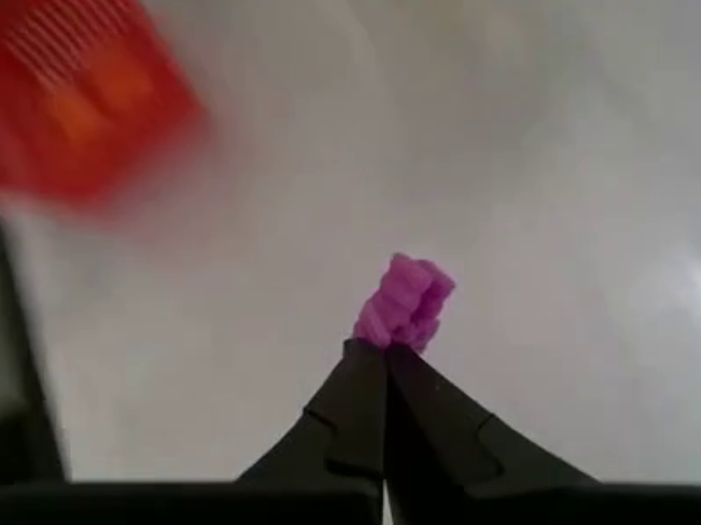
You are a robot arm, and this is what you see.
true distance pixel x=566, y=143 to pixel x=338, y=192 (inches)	4.0
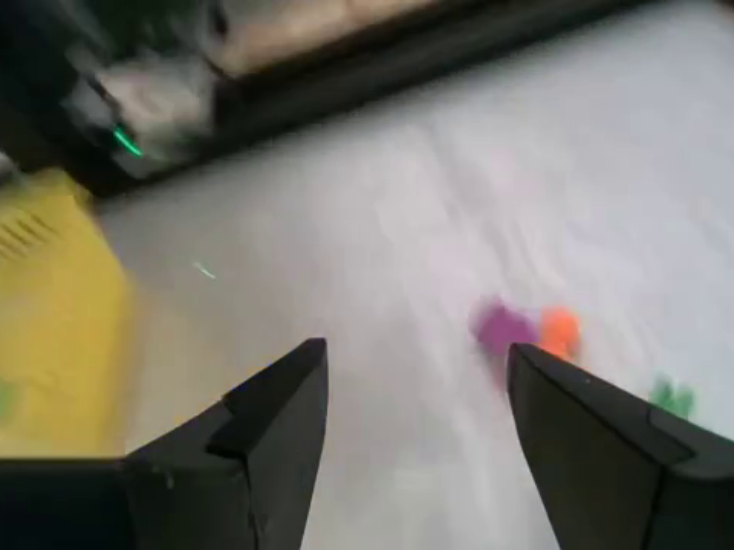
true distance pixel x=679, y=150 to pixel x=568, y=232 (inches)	2.9
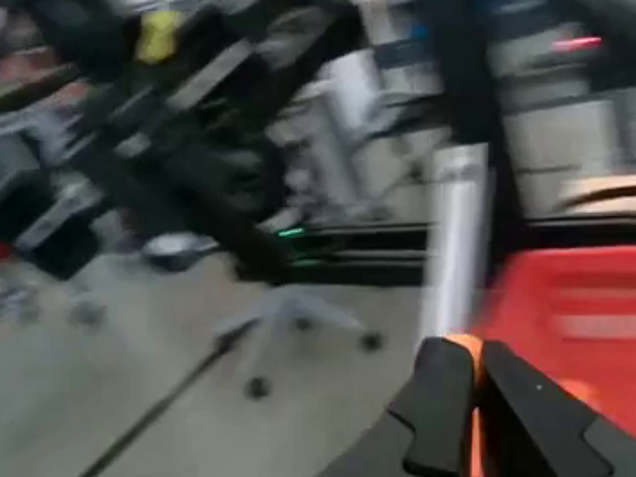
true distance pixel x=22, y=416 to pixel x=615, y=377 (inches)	94.4
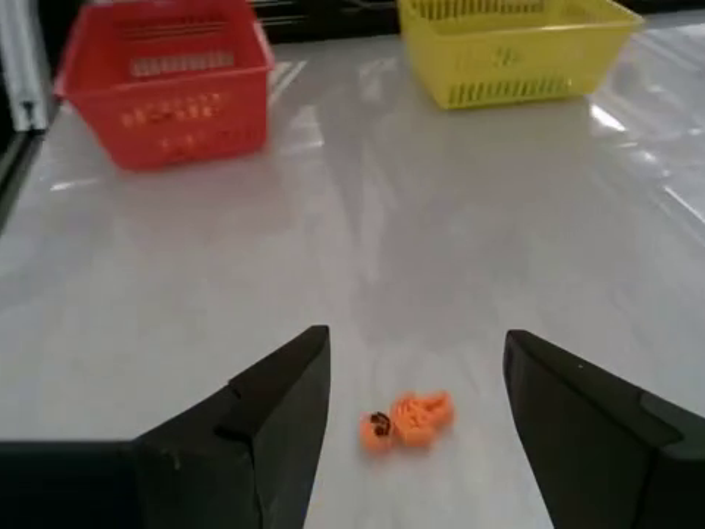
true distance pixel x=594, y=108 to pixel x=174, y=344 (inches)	13.8
